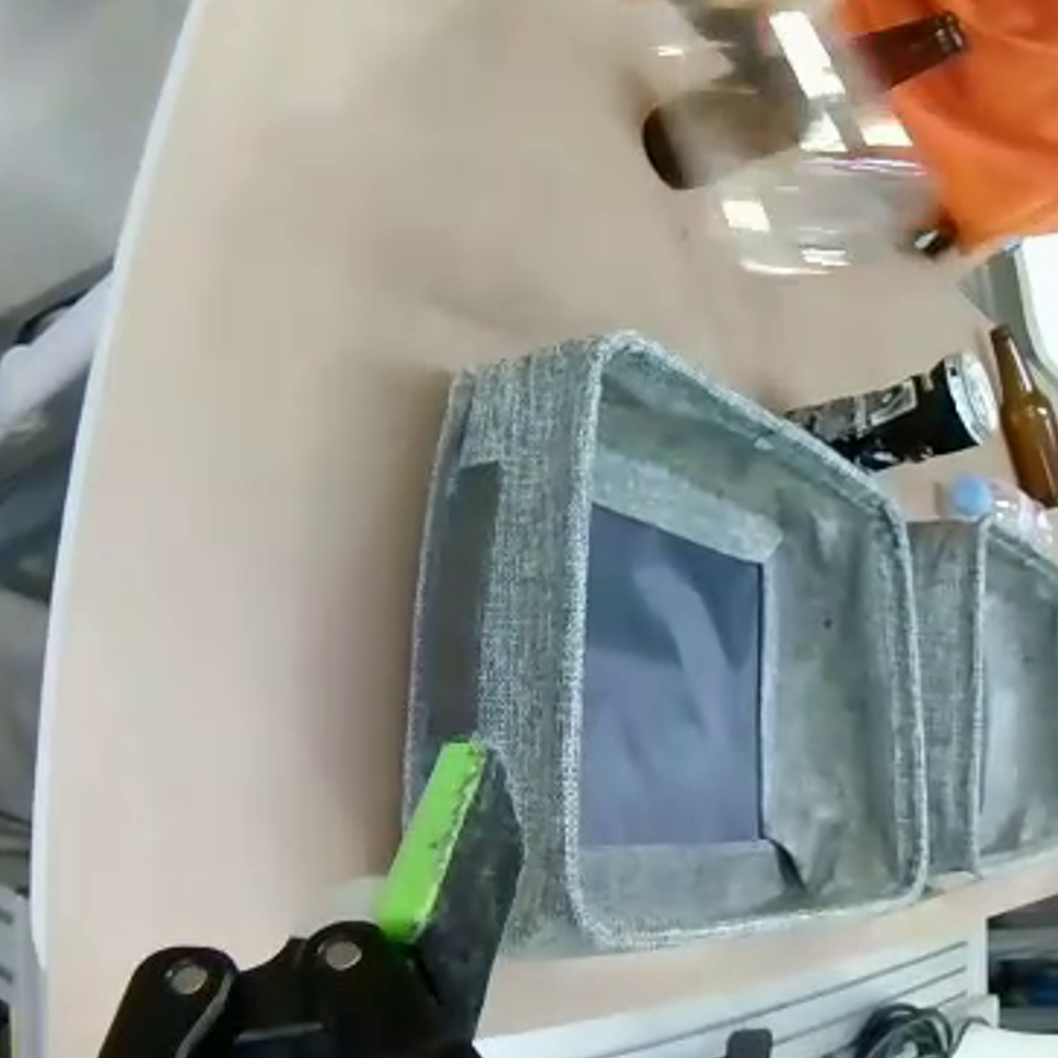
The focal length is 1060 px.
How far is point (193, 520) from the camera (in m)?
0.34
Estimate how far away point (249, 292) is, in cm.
37.8
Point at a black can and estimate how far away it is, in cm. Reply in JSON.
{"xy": [934, 415], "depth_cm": 58.1}
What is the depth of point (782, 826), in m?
0.54
